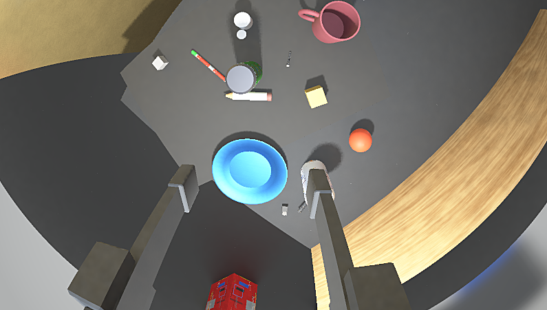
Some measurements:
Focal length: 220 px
Looking through the camera, the block @ column 316, row 96 is about 44.1 cm away.
The cylinder @ column 243, row 21 is at a depth of 37.0 cm.
The actual distance between the marker @ column 250, row 96 and the cylinder @ column 243, row 21 is close to 16.5 cm.
From the viewpoint of this photo, the spot at column 353, row 156 is 53.9 cm away.
The range from the camera to the pen @ column 208, row 65 is 44.4 cm.
Measured in 3D, the distance from the mug @ column 334, row 22 to the pen @ column 208, row 65 is 29.4 cm.
